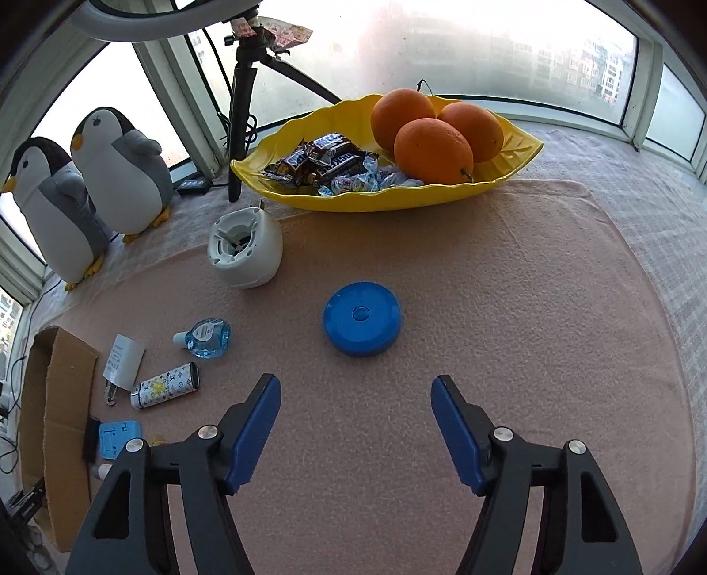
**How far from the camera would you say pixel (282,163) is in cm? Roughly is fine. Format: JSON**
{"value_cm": 24}

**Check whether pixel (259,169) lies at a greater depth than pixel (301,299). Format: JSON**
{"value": true}

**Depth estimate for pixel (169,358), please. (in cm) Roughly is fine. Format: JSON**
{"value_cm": 20}

